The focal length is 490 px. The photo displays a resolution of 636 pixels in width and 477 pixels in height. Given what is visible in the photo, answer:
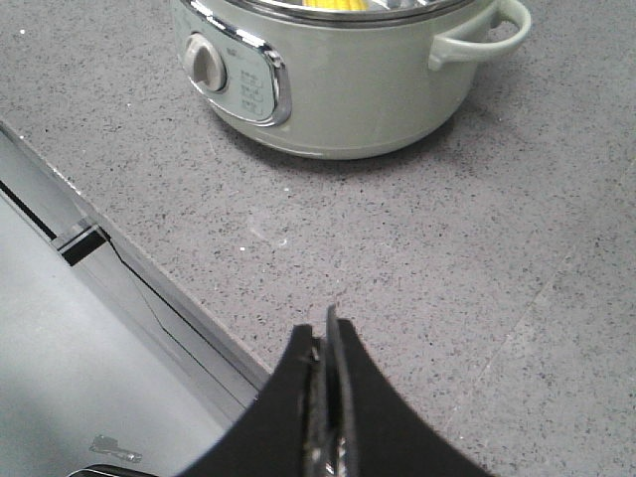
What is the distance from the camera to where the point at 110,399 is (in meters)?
1.039

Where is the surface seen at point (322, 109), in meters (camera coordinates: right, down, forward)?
(0.005, -0.080, 0.333)

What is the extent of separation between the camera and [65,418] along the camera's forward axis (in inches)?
40.10

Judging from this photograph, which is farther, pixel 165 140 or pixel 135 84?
pixel 135 84

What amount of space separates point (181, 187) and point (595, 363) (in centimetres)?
31.5

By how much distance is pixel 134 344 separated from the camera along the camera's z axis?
1.104 m

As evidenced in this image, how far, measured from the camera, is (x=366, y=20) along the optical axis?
0.284 metres

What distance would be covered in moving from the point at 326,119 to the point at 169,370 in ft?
2.919

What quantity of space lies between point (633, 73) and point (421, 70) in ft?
0.961

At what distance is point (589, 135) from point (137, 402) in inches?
38.26

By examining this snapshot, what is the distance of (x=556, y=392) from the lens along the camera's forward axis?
305 mm

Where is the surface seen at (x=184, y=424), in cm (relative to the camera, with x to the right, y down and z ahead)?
(-26.9, 40.8, 101.5)

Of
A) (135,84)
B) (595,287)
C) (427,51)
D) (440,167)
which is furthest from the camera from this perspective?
(135,84)

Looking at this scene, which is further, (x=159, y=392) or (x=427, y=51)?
(x=159, y=392)

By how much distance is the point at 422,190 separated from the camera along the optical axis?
39.1 centimetres

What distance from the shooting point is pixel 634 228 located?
0.377 metres

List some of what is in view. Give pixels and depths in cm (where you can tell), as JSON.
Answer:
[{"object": "corn", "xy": [338, 5]}, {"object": "small key", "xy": [117, 450], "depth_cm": 98.5}]

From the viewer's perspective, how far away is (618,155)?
1.373 feet
